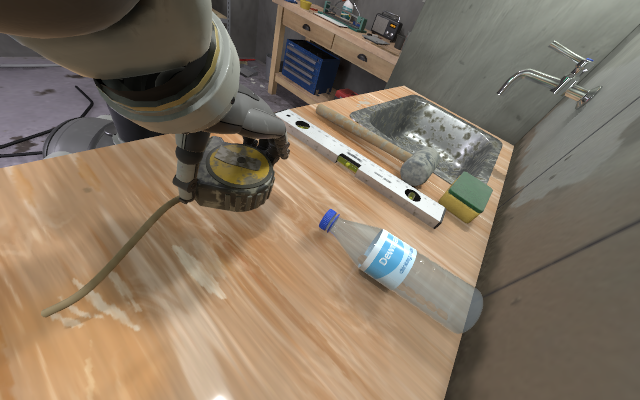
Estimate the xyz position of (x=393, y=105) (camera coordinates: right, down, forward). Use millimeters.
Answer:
(264, -339, 811)

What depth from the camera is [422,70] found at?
0.979 m

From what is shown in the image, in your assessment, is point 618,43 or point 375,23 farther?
point 375,23

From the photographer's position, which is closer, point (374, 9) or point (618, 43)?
point (618, 43)

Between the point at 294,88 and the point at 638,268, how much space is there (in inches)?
103.70

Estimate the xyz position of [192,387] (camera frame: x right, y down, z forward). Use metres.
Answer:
(-0.104, 0.153, 0.184)

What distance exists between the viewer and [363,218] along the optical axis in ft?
1.228

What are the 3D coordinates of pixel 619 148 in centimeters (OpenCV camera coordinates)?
(37.7, -6.5, 28.5)

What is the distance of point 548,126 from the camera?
2.161 ft

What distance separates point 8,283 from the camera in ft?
0.643

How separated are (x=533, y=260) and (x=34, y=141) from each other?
7.424 ft

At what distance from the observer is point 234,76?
4.36 inches

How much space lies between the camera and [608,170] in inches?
10.69

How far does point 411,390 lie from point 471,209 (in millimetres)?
329

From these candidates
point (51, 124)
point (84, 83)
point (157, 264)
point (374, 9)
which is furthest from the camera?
point (374, 9)

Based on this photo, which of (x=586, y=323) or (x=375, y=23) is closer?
(x=586, y=323)

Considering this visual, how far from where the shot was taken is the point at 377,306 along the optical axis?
0.907ft

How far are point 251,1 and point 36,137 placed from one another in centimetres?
272.9

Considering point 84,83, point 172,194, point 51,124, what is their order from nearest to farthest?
point 172,194 < point 51,124 < point 84,83

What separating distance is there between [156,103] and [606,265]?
331 millimetres

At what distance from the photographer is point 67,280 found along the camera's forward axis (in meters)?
0.209

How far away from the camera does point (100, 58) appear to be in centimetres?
8.5

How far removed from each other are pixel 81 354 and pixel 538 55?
124.0 centimetres
